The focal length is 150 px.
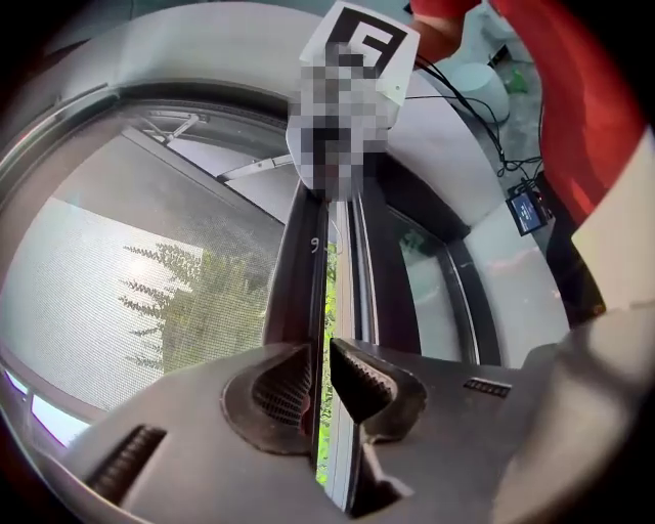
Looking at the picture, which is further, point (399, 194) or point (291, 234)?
point (399, 194)

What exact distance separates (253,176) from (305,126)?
0.34m

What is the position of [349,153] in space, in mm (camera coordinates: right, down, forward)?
(25, -120, 145)

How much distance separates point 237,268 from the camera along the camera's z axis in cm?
41.0

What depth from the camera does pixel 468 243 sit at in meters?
0.56

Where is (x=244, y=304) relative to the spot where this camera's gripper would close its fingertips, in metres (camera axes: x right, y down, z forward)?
(-0.234, 0.059, 0.283)

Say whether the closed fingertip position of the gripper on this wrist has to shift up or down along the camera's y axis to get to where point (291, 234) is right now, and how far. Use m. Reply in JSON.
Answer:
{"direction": "up", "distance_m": 0.080}

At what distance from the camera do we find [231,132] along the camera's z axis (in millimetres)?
284

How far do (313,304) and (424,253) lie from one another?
73.4 centimetres

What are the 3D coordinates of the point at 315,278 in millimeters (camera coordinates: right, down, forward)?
(-9, 12, 128)

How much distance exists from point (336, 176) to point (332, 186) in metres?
0.01

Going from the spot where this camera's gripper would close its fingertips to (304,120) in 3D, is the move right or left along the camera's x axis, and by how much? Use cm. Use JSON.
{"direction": "left", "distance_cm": 3.1}

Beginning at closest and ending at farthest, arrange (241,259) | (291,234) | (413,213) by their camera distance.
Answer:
(291,234)
(241,259)
(413,213)

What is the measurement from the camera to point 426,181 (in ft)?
1.35

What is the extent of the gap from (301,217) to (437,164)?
0.49 m

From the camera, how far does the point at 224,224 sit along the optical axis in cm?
40.9

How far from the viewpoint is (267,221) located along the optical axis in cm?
51.5

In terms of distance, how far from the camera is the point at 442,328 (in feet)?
1.79

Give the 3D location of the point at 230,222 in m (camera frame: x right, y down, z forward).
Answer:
(-0.294, -0.129, 0.427)

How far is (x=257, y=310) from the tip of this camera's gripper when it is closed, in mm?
377

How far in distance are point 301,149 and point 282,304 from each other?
16.0 cm

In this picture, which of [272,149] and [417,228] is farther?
[417,228]

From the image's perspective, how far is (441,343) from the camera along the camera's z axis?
1.705 ft

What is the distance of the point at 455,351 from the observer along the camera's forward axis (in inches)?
18.11

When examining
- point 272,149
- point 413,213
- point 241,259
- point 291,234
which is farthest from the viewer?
point 413,213

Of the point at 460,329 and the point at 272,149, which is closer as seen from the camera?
the point at 272,149

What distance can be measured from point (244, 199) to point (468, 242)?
0.93m
